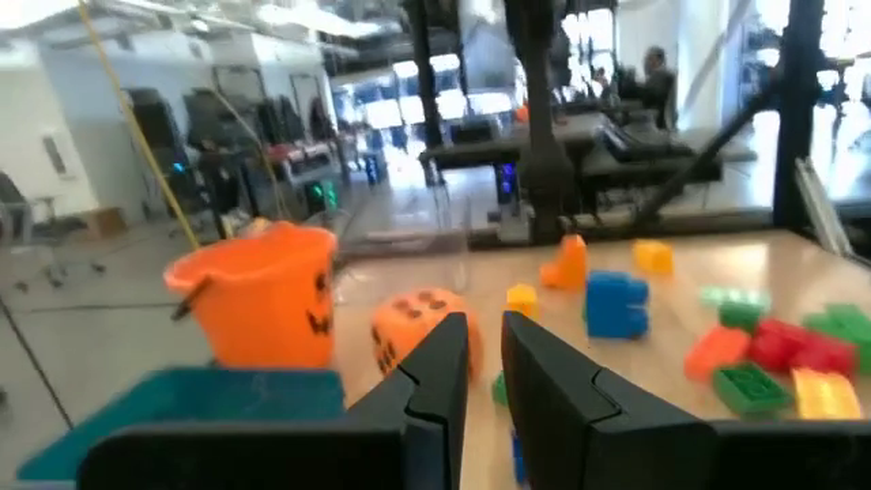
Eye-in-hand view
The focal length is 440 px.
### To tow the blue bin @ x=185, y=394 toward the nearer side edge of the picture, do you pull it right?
no

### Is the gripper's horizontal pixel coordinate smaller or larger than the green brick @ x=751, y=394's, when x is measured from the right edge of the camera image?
larger

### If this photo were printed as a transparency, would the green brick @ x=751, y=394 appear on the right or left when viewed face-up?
right

